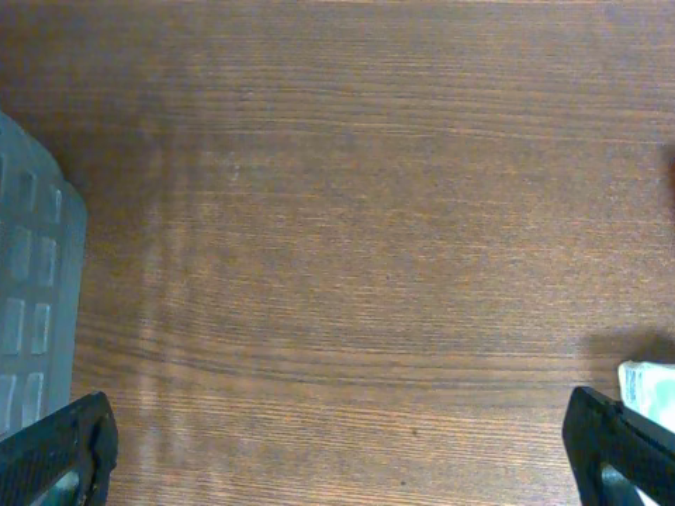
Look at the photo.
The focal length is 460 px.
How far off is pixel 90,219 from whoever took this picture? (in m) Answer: Approximately 0.315 m.
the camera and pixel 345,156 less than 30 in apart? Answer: Yes
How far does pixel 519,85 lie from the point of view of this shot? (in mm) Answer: I'd estimate 311 mm.
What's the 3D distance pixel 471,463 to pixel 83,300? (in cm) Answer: About 26.4 cm apart.
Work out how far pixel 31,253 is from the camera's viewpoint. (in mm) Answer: 250 mm or so.
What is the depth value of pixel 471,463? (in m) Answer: Its depth is about 0.261 m.
